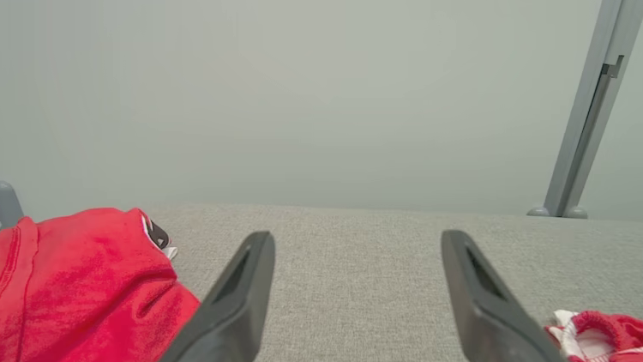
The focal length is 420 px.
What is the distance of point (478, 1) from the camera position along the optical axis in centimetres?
60.2

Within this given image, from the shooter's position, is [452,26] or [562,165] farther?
[562,165]

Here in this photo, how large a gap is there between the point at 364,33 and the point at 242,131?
25.1cm

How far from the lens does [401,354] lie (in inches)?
9.62

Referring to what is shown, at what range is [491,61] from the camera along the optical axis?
63.2cm

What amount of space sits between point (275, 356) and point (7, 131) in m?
0.73

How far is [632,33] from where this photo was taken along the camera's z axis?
1.965 ft

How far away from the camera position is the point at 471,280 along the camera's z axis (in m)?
0.08

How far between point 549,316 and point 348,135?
1.563 feet

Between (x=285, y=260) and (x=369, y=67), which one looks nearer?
(x=285, y=260)

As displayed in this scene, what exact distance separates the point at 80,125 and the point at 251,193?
0.30 metres

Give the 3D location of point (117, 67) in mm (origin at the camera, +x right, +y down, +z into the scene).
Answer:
(-310, -173, 692)

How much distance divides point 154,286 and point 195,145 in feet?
1.61

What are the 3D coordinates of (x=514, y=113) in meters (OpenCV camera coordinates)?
(0.312, -0.109, 0.660)

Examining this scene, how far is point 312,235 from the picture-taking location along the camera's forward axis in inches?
15.29

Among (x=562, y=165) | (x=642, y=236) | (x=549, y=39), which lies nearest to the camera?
(x=642, y=236)

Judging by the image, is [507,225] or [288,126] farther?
[288,126]

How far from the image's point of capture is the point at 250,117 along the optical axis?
70.6 cm

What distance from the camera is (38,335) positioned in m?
0.23

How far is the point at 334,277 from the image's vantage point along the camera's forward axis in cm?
32.1

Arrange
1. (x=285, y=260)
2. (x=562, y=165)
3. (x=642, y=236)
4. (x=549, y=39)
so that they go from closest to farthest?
(x=285, y=260) → (x=642, y=236) → (x=549, y=39) → (x=562, y=165)

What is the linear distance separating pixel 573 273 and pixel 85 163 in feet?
2.51

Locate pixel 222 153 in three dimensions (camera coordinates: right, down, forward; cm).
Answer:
(-16.4, -4.5, 73.5)
